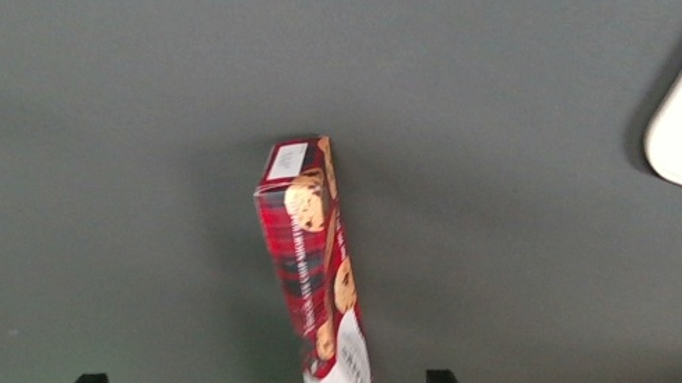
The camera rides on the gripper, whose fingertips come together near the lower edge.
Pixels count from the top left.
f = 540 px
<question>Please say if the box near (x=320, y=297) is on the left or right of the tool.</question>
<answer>right</answer>
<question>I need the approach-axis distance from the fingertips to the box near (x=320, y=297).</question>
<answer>approximately 18.3 centimetres</answer>
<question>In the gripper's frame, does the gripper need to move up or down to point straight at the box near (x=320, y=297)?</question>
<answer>down</answer>
